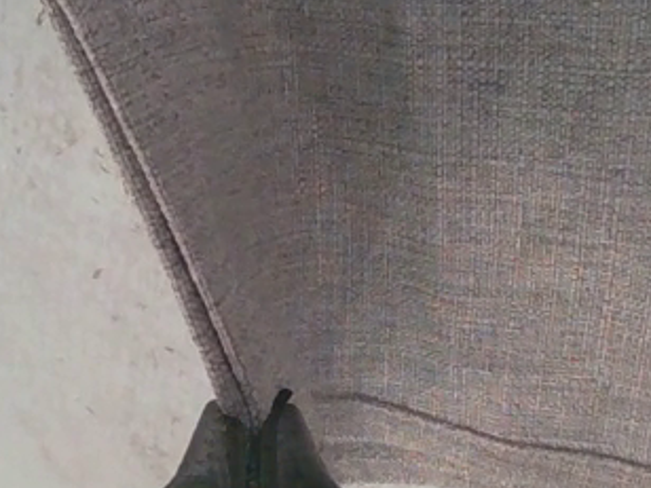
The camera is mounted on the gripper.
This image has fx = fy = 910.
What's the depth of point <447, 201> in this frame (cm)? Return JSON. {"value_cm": 17.7}
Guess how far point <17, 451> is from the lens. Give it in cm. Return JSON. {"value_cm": 26.9}
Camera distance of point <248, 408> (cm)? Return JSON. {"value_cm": 13.2}
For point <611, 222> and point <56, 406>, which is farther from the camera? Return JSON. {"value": "point <56, 406>"}
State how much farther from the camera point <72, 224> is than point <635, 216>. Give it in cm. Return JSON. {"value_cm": 5.2}
